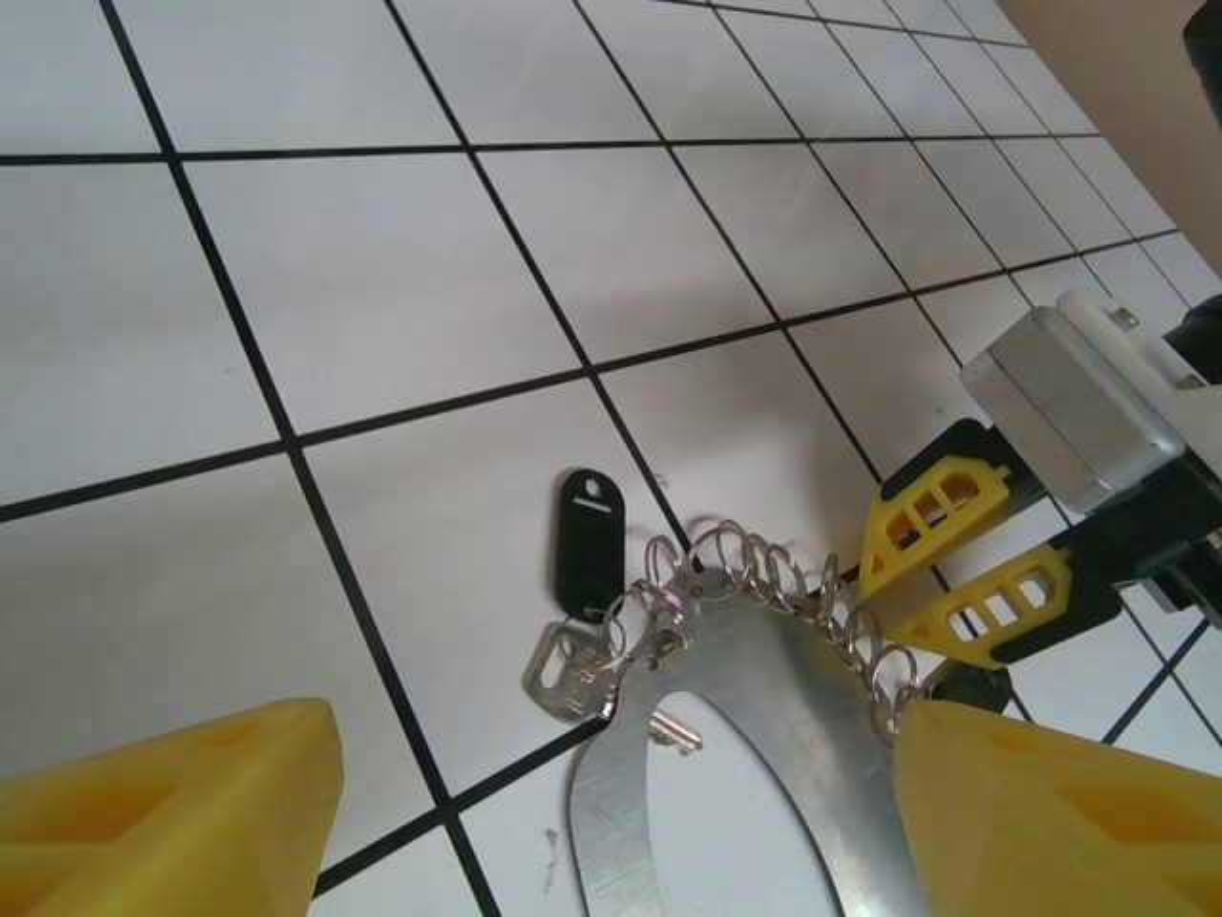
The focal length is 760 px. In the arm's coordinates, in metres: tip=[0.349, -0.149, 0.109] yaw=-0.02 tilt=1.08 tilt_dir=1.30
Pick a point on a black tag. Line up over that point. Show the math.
Black tag: pixel (587, 583)
Going straight down, the gripper lands at: (423, 826)
Error right in the image ≈ 0.038 m
Error up in the image ≈ 0.065 m
Image right, in the arm's axes = (cos(yaw), sin(yaw)) = (cos(-0.02), sin(-0.02)) = (1.000, -0.020)
Image up, in the arm's axes = (-sin(yaw), cos(yaw)) = (0.020, 1.000)
Move = error right * image right + error up * image up = 0.038 * (1.000, -0.020) + 0.065 * (0.020, 1.000) = (0.039, 0.064) m
New position = tip + move = (0.349, -0.149) + (0.039, 0.064) = (0.388, -0.085) m
Length of the move = sqrt(0.039^2 + 0.064^2) = 0.075 m
Lined up to begin with (within 0.02 m)? 0.075 >= 0.02, so no
